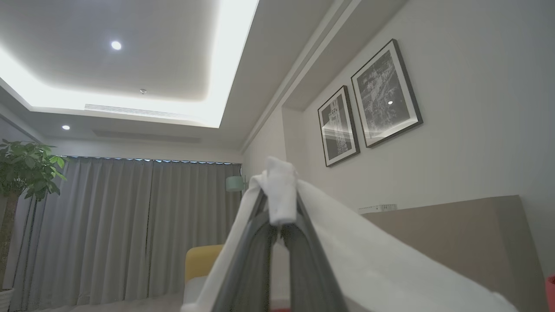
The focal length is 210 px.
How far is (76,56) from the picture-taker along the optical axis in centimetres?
203.8

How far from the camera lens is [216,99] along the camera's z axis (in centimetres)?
289.0

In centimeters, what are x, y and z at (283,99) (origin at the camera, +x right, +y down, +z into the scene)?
(7.1, -71.7, 231.8)

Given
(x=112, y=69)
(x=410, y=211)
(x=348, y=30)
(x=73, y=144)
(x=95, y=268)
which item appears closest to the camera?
(x=410, y=211)

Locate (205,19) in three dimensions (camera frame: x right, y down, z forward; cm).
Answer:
(-61.1, -125.2, 177.8)

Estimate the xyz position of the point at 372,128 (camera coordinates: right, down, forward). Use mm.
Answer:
(667, -256, 1482)

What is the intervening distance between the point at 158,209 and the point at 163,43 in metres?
2.431

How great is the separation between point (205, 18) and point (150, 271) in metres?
3.344

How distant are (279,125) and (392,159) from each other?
136.4 centimetres

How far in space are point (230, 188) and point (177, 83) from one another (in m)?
1.675

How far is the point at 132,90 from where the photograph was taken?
8.548 ft

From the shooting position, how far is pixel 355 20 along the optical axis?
140.0cm

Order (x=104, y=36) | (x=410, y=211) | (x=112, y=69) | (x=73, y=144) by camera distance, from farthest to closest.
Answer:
(x=73, y=144) > (x=112, y=69) > (x=104, y=36) > (x=410, y=211)

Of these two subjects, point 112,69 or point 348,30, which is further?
point 112,69

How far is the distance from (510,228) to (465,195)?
13.61 inches

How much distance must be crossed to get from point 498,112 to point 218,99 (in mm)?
2734

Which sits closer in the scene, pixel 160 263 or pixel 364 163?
pixel 364 163

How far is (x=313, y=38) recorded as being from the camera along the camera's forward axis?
1.725m

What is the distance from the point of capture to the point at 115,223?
10.034 ft

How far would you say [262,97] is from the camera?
8.459 feet

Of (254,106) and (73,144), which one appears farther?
(73,144)

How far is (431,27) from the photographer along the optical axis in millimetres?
1116

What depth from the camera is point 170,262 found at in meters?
3.191
